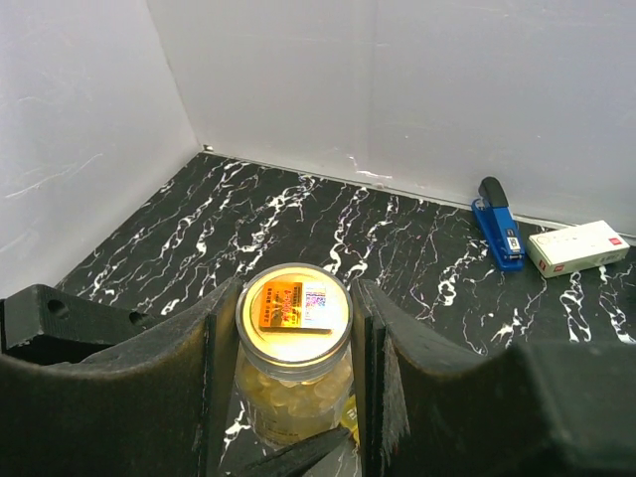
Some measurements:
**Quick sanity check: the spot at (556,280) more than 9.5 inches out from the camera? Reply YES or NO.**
YES

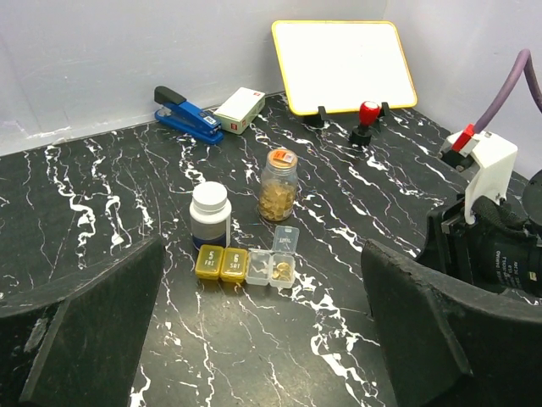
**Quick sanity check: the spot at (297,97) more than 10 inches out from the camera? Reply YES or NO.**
YES

